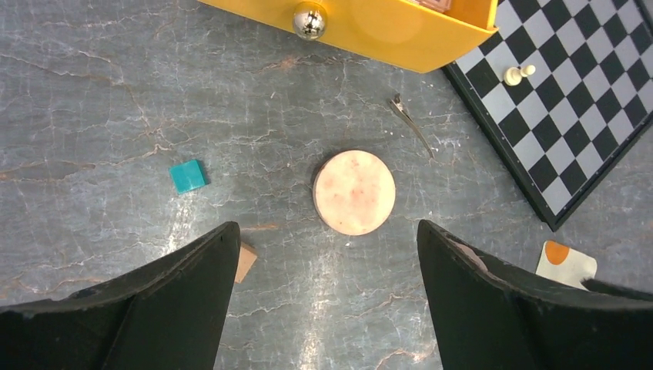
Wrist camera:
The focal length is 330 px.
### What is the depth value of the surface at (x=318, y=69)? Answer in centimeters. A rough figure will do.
Around 35 cm

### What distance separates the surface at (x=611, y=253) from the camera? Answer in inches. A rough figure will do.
Around 19 in

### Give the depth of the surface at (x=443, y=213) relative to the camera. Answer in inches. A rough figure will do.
Around 16 in

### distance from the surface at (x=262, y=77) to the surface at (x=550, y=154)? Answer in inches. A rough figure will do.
Around 14 in

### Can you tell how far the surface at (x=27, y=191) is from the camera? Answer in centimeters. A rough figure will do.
Around 28 cm

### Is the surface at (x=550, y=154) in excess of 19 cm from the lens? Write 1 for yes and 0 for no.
1

